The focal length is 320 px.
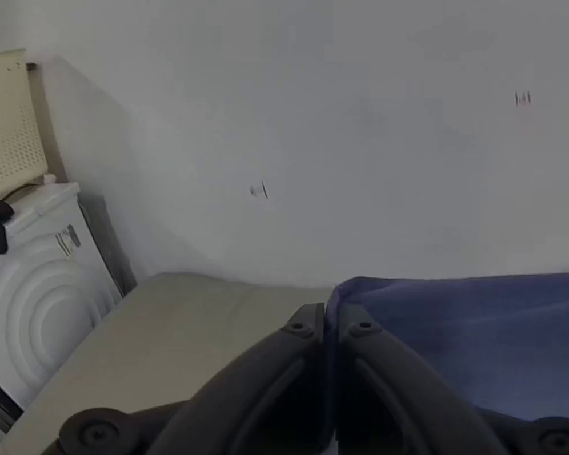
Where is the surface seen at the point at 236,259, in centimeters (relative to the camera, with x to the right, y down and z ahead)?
(-14.4, 9.7, 96.5)

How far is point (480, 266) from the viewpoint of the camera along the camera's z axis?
73.7 centimetres

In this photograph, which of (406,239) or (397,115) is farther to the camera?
(406,239)

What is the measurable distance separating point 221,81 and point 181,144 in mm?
213

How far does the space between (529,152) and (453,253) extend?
31.3 centimetres

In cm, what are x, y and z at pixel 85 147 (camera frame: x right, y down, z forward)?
(-68.9, -24.2, 96.4)

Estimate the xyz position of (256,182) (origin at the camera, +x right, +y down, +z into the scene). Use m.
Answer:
(-0.071, -0.110, 0.811)

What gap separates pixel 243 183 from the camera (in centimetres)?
82.5

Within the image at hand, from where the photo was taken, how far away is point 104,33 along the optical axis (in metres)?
0.735

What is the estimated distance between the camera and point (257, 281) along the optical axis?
97.5cm

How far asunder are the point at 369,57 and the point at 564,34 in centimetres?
44.1

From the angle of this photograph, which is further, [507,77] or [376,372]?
[507,77]

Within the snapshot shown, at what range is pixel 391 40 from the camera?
54.8 cm

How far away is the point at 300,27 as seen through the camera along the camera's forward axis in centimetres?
58.8

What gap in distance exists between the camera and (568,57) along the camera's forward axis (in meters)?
0.427

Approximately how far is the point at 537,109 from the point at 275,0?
621 mm

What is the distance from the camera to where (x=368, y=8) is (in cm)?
52.7

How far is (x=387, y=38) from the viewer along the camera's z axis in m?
0.548

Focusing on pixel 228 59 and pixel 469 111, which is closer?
pixel 469 111

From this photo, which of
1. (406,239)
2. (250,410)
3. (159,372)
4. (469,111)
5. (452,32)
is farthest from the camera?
(406,239)

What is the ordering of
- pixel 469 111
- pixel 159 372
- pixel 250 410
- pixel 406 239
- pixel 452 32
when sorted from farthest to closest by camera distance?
1. pixel 406 239
2. pixel 159 372
3. pixel 469 111
4. pixel 452 32
5. pixel 250 410

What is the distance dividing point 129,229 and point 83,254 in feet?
0.637

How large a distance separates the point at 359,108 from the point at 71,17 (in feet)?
3.094
